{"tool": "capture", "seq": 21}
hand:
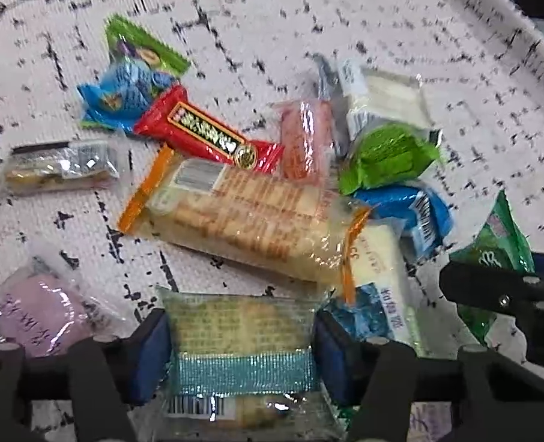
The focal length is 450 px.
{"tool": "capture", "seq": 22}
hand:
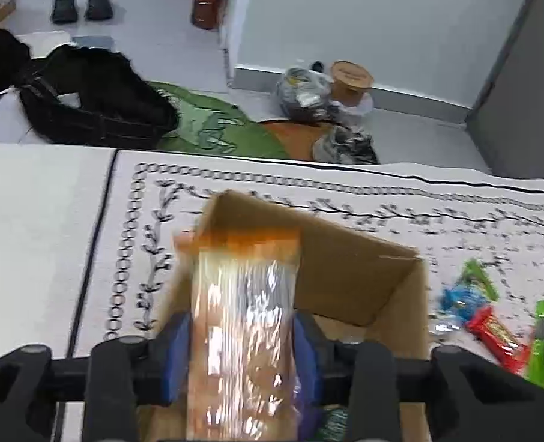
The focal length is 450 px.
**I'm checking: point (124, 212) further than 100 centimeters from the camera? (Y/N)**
N

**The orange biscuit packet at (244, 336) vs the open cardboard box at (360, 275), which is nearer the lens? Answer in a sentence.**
Looking at the orange biscuit packet at (244, 336) and the open cardboard box at (360, 275), what sits nearer the lens is the orange biscuit packet.

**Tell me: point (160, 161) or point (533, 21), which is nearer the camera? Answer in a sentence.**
Of the two, point (160, 161) and point (533, 21), the one nearest the camera is point (160, 161).

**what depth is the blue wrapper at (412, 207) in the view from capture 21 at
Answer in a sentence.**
The distance from the camera to the blue wrapper at (412, 207) in the view from capture 21 is 22.7 centimeters.

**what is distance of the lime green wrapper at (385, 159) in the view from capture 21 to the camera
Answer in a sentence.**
The lime green wrapper at (385, 159) in the view from capture 21 has a depth from the camera of 21.9 centimeters.

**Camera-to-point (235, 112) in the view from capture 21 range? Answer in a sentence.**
The camera is separated from point (235, 112) in the view from capture 21 by 24.6 centimeters.

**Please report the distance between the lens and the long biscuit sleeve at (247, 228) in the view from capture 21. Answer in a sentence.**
The long biscuit sleeve at (247, 228) in the view from capture 21 lies at roughly 18.1 centimeters from the camera.

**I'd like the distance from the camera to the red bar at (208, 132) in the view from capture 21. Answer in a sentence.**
From where the picture was taken, the red bar at (208, 132) in the view from capture 21 is about 21.6 centimeters away.

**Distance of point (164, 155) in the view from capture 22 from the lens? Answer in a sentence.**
The camera is separated from point (164, 155) in the view from capture 22 by 45.2 centimeters.

